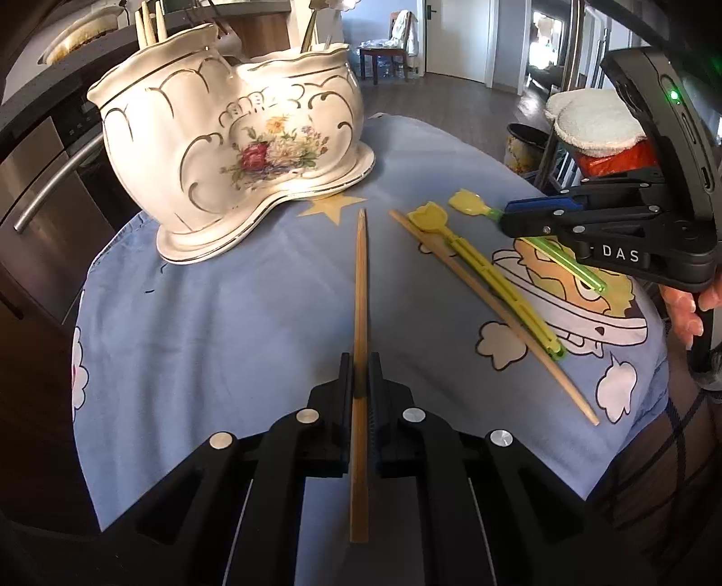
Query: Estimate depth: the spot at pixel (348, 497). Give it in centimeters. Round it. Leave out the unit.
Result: 10
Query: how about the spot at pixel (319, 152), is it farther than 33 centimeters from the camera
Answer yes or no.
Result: no
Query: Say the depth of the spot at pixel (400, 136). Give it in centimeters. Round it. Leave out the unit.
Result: 26
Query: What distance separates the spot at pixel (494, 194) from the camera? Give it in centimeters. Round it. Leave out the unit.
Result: 21
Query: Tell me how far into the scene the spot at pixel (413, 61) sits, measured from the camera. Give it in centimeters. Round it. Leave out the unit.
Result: 221
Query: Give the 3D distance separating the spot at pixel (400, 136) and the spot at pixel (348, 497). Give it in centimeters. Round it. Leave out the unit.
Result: 31
